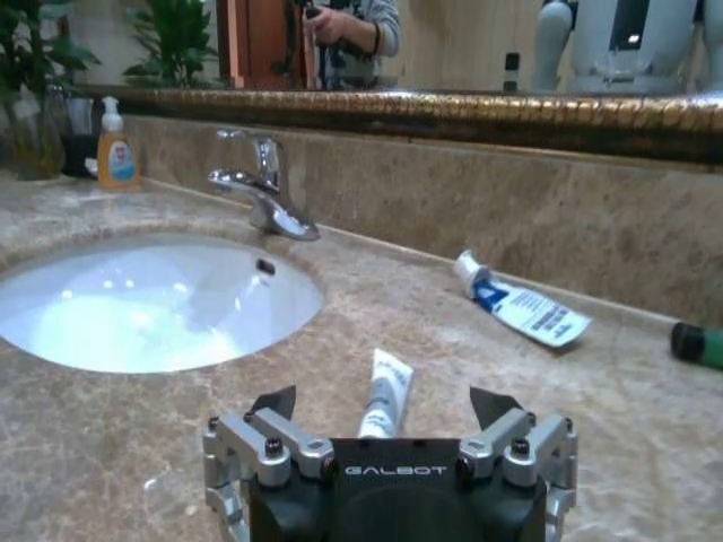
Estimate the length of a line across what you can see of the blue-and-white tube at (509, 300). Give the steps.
Physical size ≈ 14.3 cm
Endpoints: (455, 270), (577, 338)
Size in pixels = √((577 − 455)² + (338 − 270)²) = 140 px
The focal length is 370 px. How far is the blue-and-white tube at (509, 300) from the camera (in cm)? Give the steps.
Depth = focal length × physical size ÷ size in pixels = 370 × 14.3 ÷ 140 = 37.8 cm
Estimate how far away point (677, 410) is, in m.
0.285
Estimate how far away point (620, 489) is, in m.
0.220
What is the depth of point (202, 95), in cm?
78.2
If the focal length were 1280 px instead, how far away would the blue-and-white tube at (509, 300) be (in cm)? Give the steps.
Depth = focal length × physical size ÷ size in pixels = 1280 × 14.3 ÷ 140 = 130.7 cm
